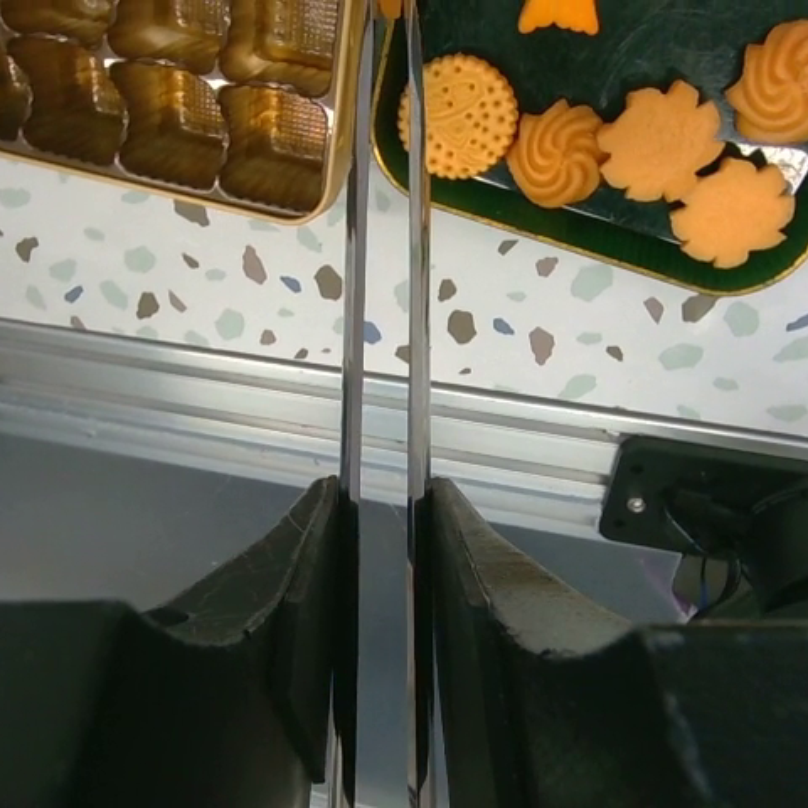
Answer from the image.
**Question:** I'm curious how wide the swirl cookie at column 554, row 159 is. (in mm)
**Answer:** Just about 37mm.

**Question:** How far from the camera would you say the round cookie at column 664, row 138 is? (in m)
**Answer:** It's about 0.248m away.

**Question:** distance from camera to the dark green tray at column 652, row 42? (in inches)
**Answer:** It's about 9.7in away.

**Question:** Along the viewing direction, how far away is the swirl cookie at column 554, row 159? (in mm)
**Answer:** About 263mm.

